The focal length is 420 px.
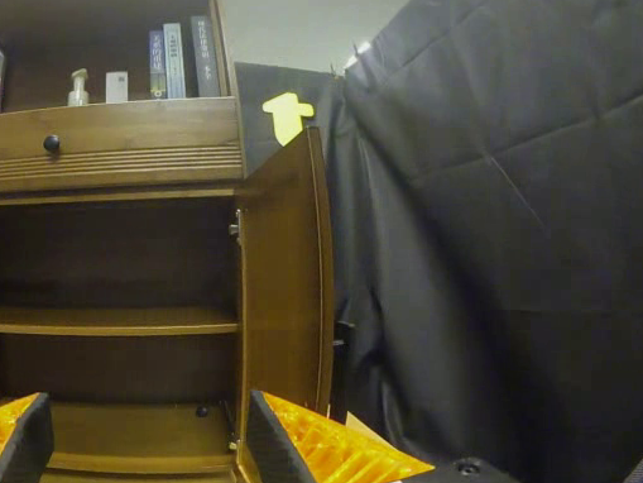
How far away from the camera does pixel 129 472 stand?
0.519 metres

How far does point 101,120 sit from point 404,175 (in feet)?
3.077

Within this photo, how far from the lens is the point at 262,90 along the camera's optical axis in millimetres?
1524

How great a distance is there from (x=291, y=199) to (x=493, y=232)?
0.710 metres

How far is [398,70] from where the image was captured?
1225 mm

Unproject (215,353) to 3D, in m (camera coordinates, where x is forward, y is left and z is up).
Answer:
(0.936, 0.242, -0.311)

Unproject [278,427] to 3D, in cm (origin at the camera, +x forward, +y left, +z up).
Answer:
(12.2, 0.9, -6.9)

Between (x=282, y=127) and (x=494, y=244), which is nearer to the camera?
(x=494, y=244)

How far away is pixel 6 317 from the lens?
1.634ft

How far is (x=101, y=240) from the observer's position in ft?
2.653

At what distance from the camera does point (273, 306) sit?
1.463 ft

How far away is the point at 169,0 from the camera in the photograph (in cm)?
71.1

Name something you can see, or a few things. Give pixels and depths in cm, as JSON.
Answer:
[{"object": "drawer", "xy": [77, 143], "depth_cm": 49.3}, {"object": "small bottle", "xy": [78, 87], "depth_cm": 69.9}]

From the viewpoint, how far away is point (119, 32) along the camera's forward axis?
0.780m

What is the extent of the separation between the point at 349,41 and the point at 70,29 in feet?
4.381

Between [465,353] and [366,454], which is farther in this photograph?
[465,353]

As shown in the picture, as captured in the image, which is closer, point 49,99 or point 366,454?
point 366,454

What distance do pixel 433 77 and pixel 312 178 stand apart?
94.0 cm
